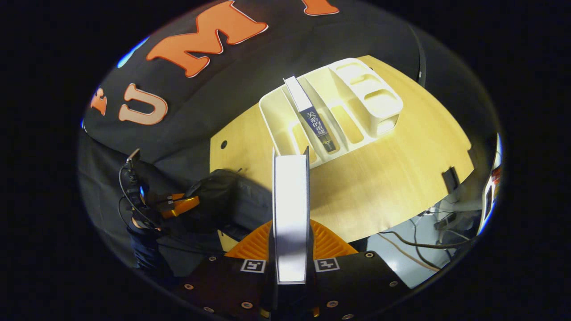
The camera depth at the point at x=341, y=232 is 351 mm.
In camera coordinates, the point at x=199, y=216 has a depth of 363 mm.
The z-distance from the camera to the schoolbag at pixel x=223, y=195 is 435 mm.
The Euclidean distance from the point at x=330, y=200 to the schoolbag at pixel x=223, y=195 measures 344 mm.
The distance between the lens and the blue-spined book at pixel x=312, y=116 is 266 mm.
In this image, the depth of the point at x=203, y=222 is roughly 379 mm.
The estimated distance from the blue-spined book at pixel x=312, y=116 to the point at x=199, y=216 is 447 mm.
